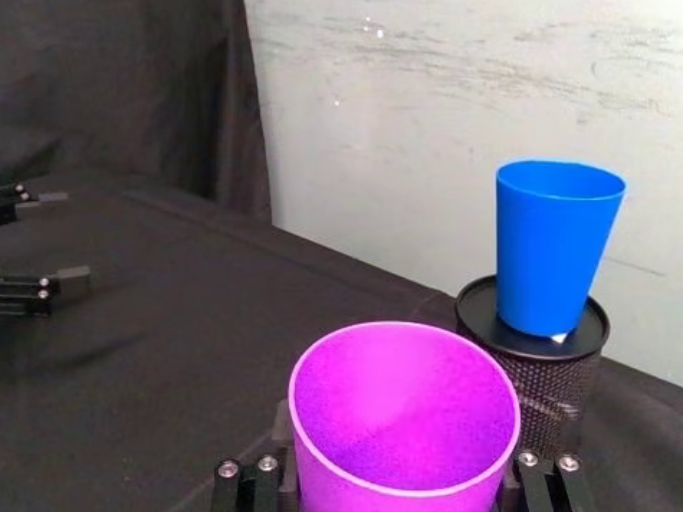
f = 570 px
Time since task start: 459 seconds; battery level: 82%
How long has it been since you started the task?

It has been 459 seconds since I started the task.

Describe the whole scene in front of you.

A bright pink-purple cup is between my gripper's fingers in the foreground, and a blue cup stands on top of a black mesh container to the right. The surface is covered in dark cloth, with a scuffed whitish wall and a dark curtain behind it. Parts of another black gripper or similar device are visible at the left edge.

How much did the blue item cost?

I can't tell from the photo how much it cost.

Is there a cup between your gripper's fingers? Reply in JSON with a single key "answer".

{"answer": "yes"}

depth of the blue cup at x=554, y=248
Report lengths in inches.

10.7 inches

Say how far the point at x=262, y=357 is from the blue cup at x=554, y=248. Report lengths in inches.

9.8 inches

